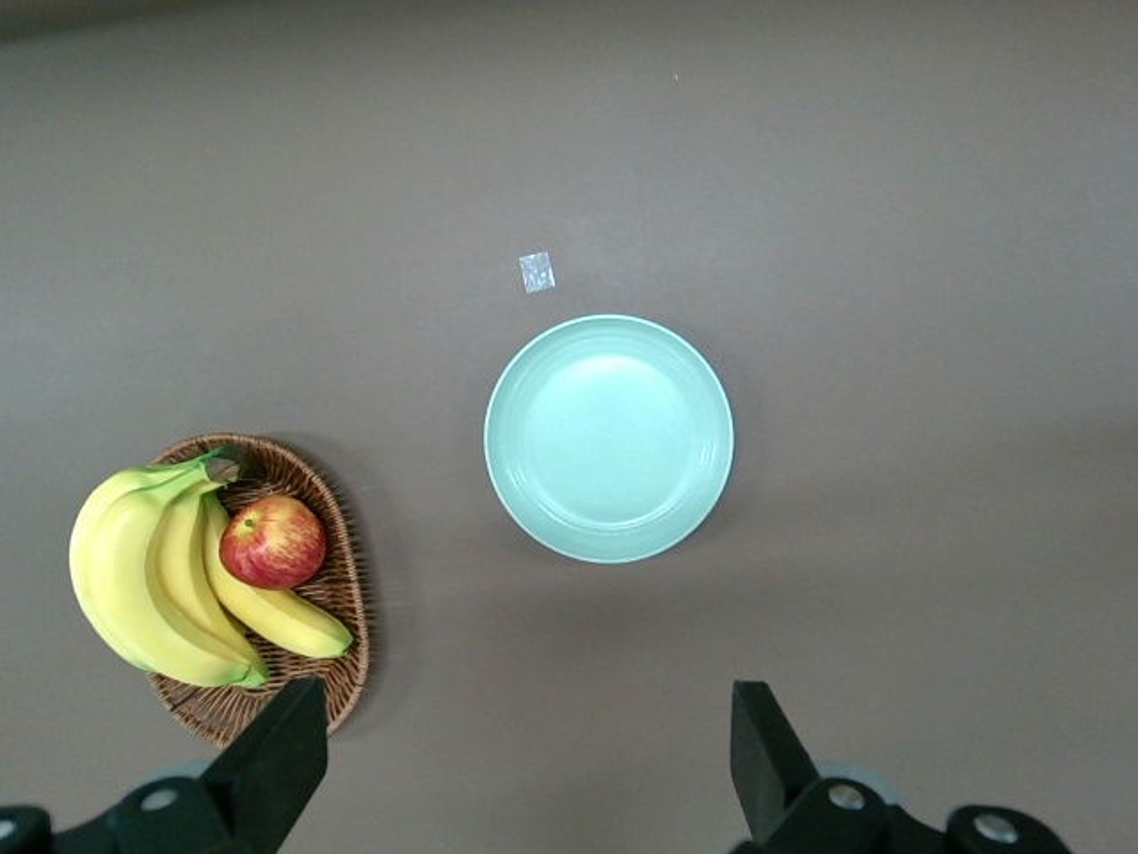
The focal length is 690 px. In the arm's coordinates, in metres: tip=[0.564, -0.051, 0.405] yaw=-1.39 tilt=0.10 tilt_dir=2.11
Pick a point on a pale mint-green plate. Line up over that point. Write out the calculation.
Pale mint-green plate: at (610, 435)
Where the gripper would land: (607, 449)
Offset right in the picture ≈ 0.003 m
Offset up in the picture ≈ 0.012 m
Picture right, in the arm's axes = (cos(yaw), sin(yaw)) = (cos(-1.39), sin(-1.39)) = (0.180, -0.984)
Picture up, in the arm's axes = (-sin(yaw), cos(yaw)) = (0.984, 0.180)
Move = offset right · picture right + offset up · picture up = 0.003 · (0.180, -0.984) + 0.012 · (0.984, 0.180) = (0.012, -0.001) m
New position = tip + move = (0.564, -0.051) + (0.012, -0.001) = (0.576, -0.052) m
Distance to move = √(0.012² + (-0.001)²) = 0.012 m
Already lined up (within 0.02 m)? 0.012 < 0.02, so yes
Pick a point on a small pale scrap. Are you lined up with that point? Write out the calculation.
Small pale scrap: at (536, 265)
Where the gripper would land: (607, 449)
Offset right in the picture ≈ -0.056 m
Offset up in the picture ≈ 0.150 m
Picture right, in the arm's axes = (cos(yaw), sin(yaw)) = (cos(-1.39), sin(-1.39)) = (0.180, -0.984)
Picture up, in the arm's axes = (-sin(yaw), cos(yaw)) = (0.984, 0.180)
Move = offset right · picture right + offset up · picture up = -0.056 · (0.180, -0.984) + 0.150 · (0.984, 0.180) = (0.138, 0.082) m
New position = tip + move = (0.564, -0.051) + (0.138, 0.082) = (0.702, 0.031) m
Distance to move = √(0.138² + 0.082²) = 0.161 m
Lined up (within 0.02 m)? 0.161 ≥ 0.02, so no
